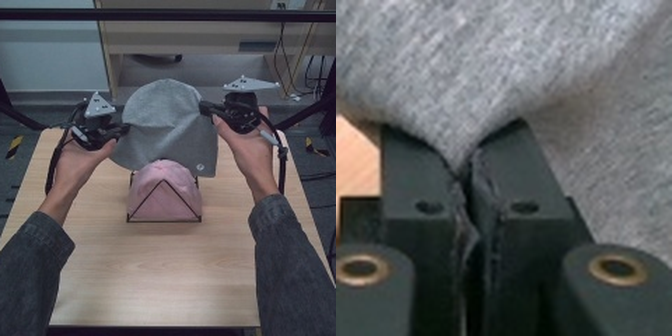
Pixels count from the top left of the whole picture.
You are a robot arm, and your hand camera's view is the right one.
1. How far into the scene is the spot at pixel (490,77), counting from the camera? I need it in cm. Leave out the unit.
10.5
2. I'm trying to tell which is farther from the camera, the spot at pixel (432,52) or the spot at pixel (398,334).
spot at pixel (432,52)
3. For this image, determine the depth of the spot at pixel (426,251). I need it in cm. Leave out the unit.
8.4
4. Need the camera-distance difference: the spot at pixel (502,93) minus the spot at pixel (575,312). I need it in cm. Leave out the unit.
3.4
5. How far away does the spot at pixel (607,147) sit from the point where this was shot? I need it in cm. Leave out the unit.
16.2
